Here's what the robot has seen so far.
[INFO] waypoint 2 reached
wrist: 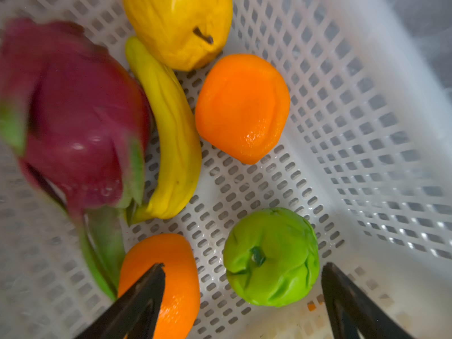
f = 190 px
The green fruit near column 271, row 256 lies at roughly 131 millimetres from the camera.
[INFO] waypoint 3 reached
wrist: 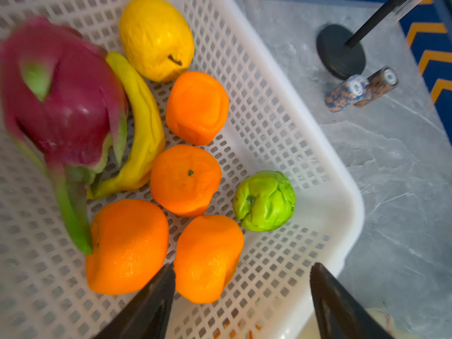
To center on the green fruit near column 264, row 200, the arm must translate right.
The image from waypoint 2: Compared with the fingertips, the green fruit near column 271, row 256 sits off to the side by 20 millimetres to the right.
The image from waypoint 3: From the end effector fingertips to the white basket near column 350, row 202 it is 144 millimetres.
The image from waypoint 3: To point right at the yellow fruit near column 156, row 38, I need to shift 84 millimetres to the left and 109 millimetres up.
